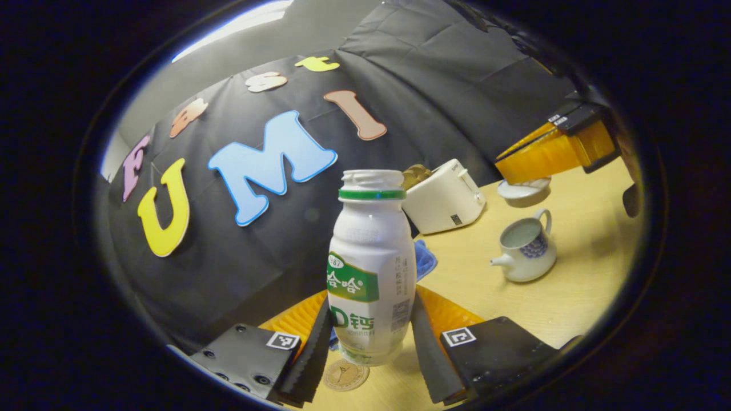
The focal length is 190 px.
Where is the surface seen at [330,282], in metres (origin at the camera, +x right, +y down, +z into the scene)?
(-0.022, 0.051, 0.101)

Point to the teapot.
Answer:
(526,246)

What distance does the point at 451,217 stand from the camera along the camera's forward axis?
1.391 feet

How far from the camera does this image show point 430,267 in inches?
14.17

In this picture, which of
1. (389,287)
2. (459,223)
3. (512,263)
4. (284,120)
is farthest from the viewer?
(284,120)

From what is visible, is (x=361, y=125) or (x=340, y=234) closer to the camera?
(x=340, y=234)

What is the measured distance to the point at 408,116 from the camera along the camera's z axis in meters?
0.678

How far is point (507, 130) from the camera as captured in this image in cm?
44.2

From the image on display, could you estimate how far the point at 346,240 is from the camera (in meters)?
0.093

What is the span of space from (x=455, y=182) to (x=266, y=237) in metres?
0.526

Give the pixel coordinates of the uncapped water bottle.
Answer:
[372, 268]

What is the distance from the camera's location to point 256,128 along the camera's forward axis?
20.15 inches

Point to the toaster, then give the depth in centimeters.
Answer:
(444,197), 39.9 centimeters

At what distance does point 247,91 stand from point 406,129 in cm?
77.3

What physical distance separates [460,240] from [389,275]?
0.366m

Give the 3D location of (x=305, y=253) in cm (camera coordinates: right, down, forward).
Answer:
(-17.7, 14.3, 49.1)

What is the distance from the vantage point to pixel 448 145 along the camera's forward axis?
25.68 inches

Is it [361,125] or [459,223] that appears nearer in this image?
[459,223]

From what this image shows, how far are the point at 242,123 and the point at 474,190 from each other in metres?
0.812

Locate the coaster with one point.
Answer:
(346, 375)

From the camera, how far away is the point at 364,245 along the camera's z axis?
0.293 ft
